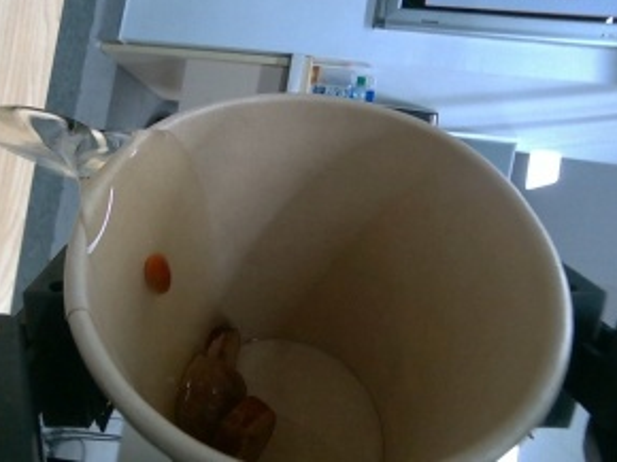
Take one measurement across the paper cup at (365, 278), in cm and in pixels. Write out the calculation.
Real size ≈ 7.5 cm
Edges: (64, 278), (564, 278)
Size in the image = 564 − 64 = 500 px
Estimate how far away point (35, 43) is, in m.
0.422
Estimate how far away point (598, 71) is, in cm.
127.7
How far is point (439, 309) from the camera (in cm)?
9.5
